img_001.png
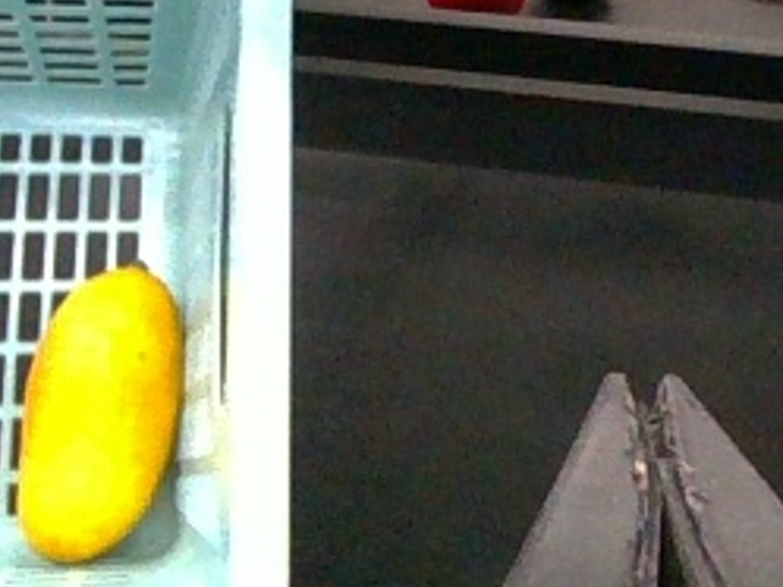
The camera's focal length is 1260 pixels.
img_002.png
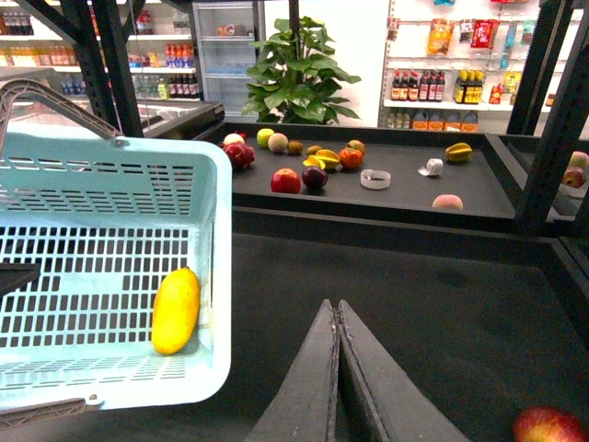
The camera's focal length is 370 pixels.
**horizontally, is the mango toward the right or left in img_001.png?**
Left.

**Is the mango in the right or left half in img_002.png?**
Left.

